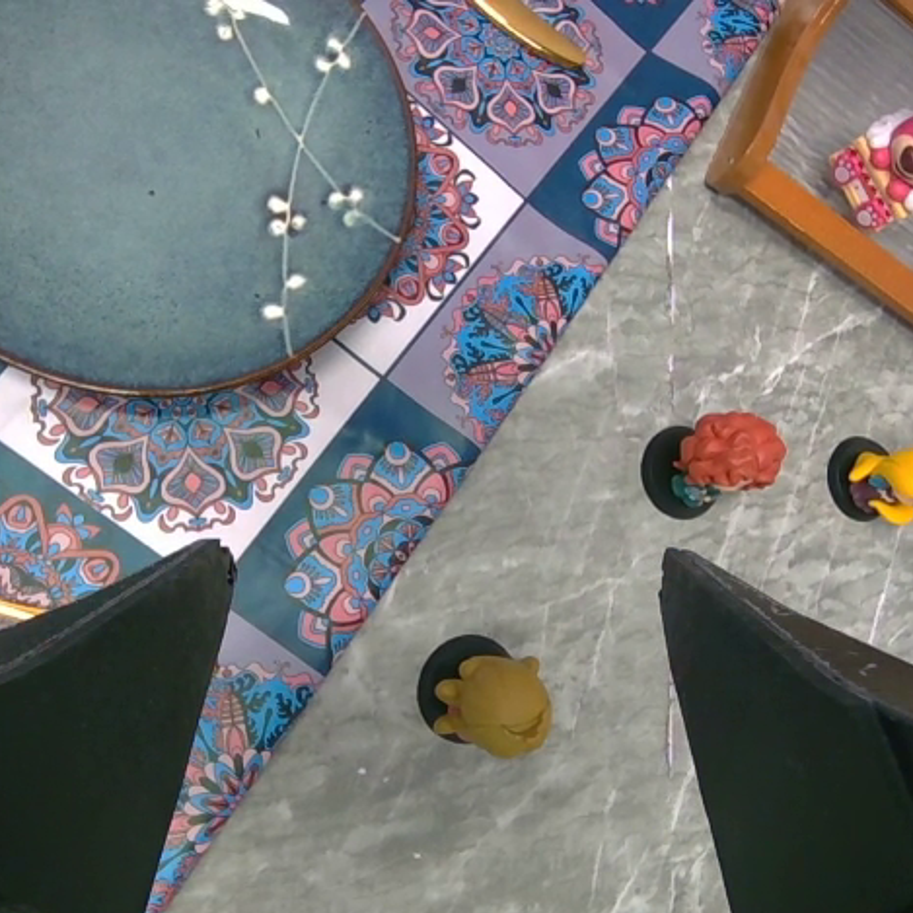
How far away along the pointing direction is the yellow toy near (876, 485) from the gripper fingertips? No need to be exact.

Approx. 17 cm.

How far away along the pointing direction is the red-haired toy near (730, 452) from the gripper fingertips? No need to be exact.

Approx. 14 cm.

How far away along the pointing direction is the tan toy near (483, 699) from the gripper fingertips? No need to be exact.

Approx. 4 cm.

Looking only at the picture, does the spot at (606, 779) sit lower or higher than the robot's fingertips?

Lower.

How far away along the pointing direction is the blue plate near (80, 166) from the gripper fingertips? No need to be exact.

Approx. 20 cm.

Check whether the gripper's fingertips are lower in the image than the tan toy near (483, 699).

No.

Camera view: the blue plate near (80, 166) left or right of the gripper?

Left.

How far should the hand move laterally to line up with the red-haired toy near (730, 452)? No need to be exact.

12 cm to the right.

